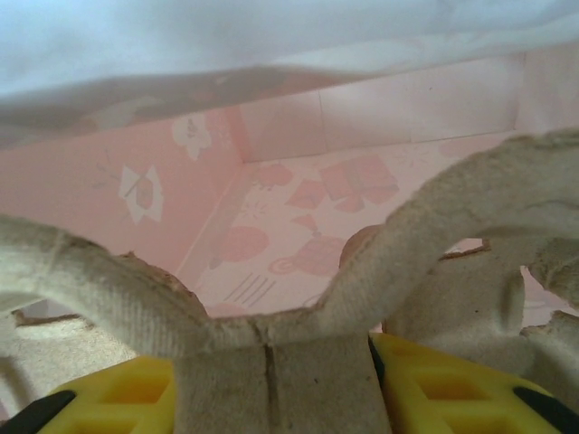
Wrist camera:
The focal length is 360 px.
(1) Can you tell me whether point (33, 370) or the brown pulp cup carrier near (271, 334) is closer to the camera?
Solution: brown pulp cup carrier near (271, 334)
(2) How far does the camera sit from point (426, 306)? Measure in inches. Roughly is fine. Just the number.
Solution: 4
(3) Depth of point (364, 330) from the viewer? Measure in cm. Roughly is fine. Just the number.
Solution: 6
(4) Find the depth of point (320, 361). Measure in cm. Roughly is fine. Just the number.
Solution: 6
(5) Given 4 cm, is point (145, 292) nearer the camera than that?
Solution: No.
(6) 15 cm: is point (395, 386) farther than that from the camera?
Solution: No.
